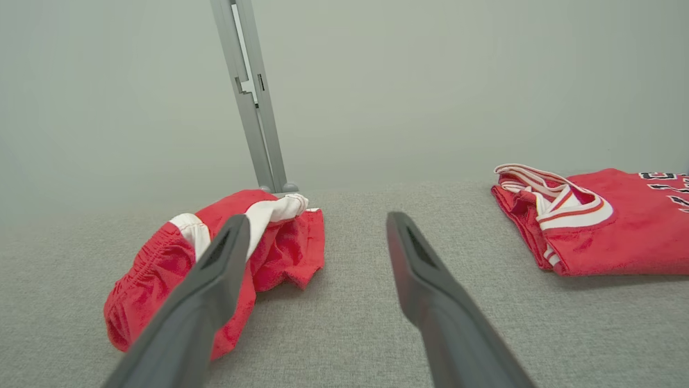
Question: Please report how much more distance separates the camera from the surface at 326,112 than from the surface at 506,182.
Answer: 33.4 cm.

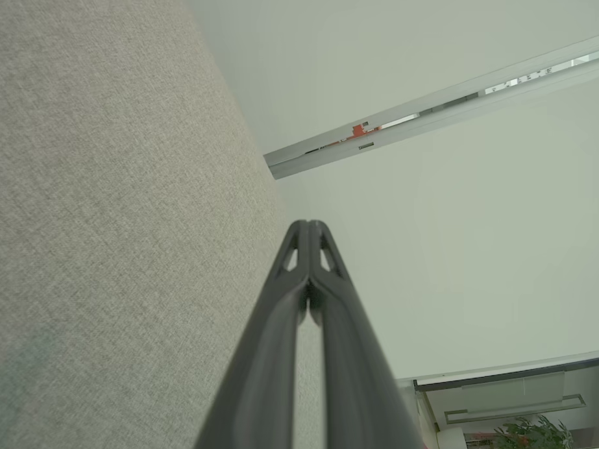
Question: Please report how much more distance separates the camera from the surface at 561,315 than from the surface at 524,181.
Answer: 21.0 cm.

